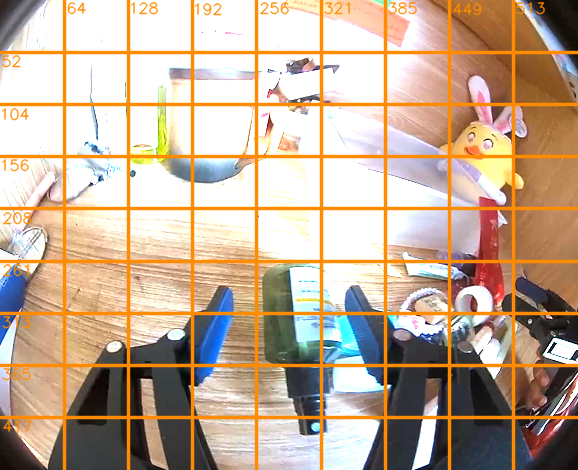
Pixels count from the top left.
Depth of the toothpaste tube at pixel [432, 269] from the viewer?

approximately 189 mm

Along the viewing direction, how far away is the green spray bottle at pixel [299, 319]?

approximately 99 mm

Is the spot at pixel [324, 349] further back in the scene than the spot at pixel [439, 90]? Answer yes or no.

no

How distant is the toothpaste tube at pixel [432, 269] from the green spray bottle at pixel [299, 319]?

approximately 164 mm

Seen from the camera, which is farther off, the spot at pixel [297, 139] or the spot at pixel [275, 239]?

the spot at pixel [297, 139]

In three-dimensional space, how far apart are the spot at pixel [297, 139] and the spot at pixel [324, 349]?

approximately 279 mm

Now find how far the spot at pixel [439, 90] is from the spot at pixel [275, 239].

approximately 446 mm

